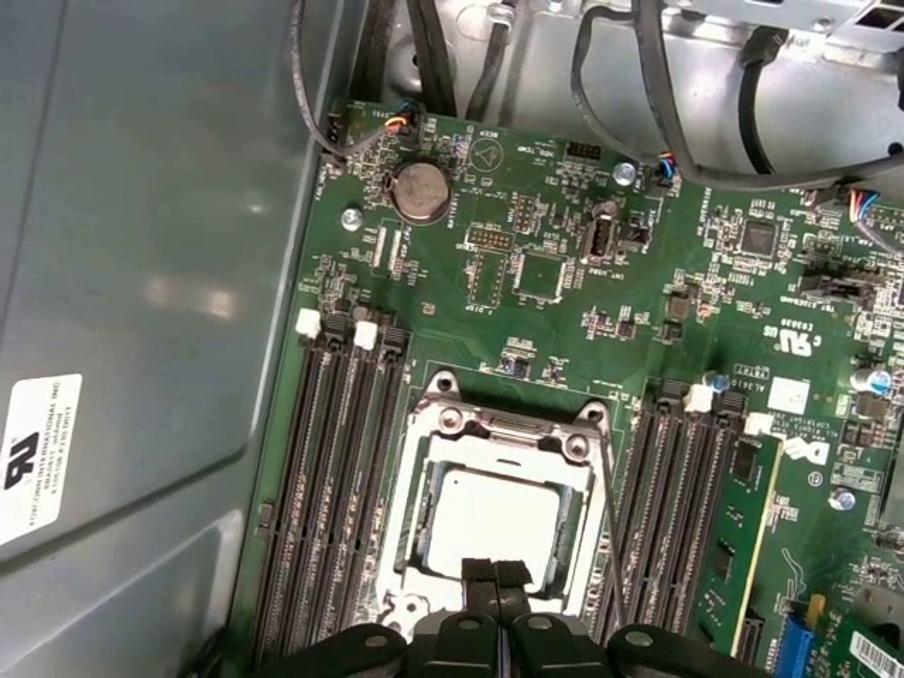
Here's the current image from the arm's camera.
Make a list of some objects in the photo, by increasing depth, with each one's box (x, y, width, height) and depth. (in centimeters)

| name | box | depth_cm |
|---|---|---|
| silver screw | [626, 631, 28, 16] | 9.6 |
| silver screw | [811, 17, 24, 15] | 12.7 |
| black cable | [631, 0, 273, 191] | 14.7 |
| blue connector | [774, 616, 40, 62] | 19.3 |
| silver screw | [829, 487, 27, 24] | 19.7 |
| silver screw | [565, 435, 24, 24] | 19.7 |
| black memory slot | [595, 408, 63, 233] | 19.9 |
| silver screw | [439, 408, 24, 24] | 20.0 |
| green motherboard | [227, 114, 677, 564] | 20.0 |
| silver screw | [613, 162, 24, 26] | 20.0 |
| black memory slot | [280, 353, 83, 302] | 20.5 |
| silver screw | [340, 208, 23, 24] | 20.6 |
| black memory slot | [254, 338, 81, 327] | 20.8 |
| black memory slot | [336, 328, 71, 301] | 20.8 |
| black cable | [407, 0, 51, 117] | 21.2 |
| black cable | [466, 0, 51, 121] | 21.6 |

